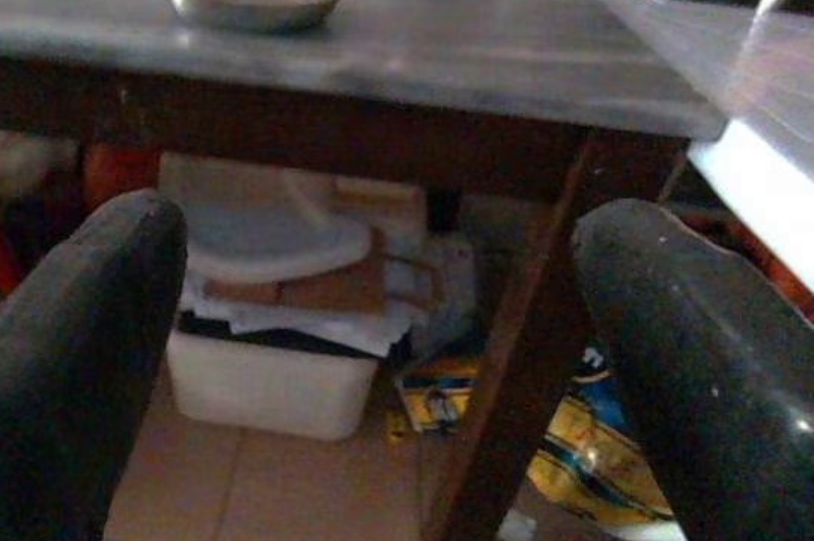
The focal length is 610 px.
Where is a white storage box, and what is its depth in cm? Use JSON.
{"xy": [227, 380], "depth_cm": 84.1}
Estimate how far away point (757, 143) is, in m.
0.314
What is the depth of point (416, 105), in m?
0.358
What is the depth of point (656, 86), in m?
0.361
